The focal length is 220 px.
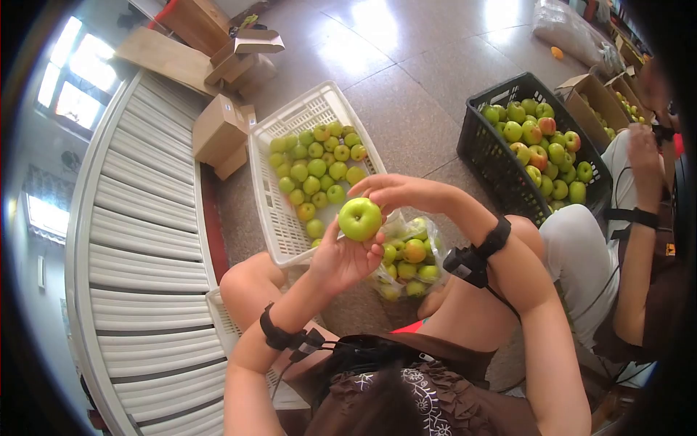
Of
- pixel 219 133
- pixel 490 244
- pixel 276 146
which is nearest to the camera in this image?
pixel 490 244

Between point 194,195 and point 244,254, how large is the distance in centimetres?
37.2

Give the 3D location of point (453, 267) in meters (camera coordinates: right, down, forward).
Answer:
(0.138, 0.076, 0.271)

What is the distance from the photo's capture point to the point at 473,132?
57.5cm

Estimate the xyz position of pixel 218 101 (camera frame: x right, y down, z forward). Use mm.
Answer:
(-724, -595, 956)

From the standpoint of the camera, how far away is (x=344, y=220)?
29.9cm

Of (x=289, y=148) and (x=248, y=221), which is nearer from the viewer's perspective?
(x=289, y=148)

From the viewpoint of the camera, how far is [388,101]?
0.908 meters

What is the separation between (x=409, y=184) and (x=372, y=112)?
30.03 inches

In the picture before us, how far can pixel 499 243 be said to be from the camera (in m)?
0.235

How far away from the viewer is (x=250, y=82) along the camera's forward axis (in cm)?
121.7

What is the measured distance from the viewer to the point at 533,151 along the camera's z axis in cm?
44.0

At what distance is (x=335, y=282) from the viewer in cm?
30.4

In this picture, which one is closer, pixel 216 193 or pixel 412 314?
pixel 412 314

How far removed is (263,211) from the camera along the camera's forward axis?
2.074ft

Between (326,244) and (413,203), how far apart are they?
131mm

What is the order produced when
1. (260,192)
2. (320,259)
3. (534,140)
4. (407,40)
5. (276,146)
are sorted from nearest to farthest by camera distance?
(320,259) → (534,140) → (260,192) → (276,146) → (407,40)

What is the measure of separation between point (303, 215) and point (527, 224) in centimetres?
68.5

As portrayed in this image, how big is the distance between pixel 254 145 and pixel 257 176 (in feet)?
0.444

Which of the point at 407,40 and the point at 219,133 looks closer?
the point at 219,133

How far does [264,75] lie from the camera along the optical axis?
1.234 m

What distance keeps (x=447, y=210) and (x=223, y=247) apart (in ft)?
3.482

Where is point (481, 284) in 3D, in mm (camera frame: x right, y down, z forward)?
(183, 104, 263)
